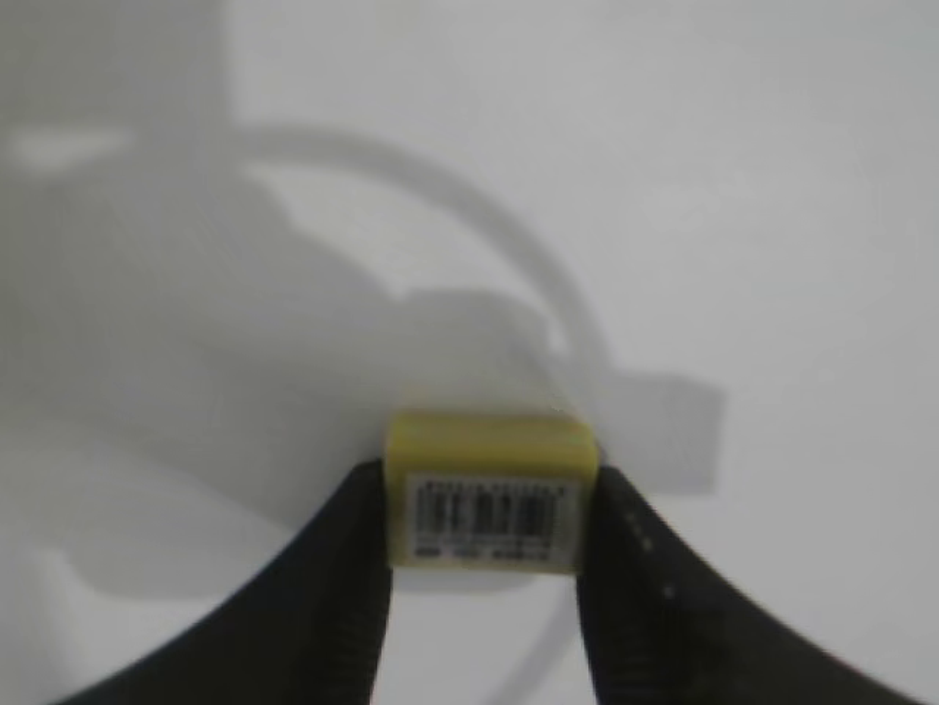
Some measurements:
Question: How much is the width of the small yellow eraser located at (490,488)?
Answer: 31mm

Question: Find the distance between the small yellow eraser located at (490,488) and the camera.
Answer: 108mm

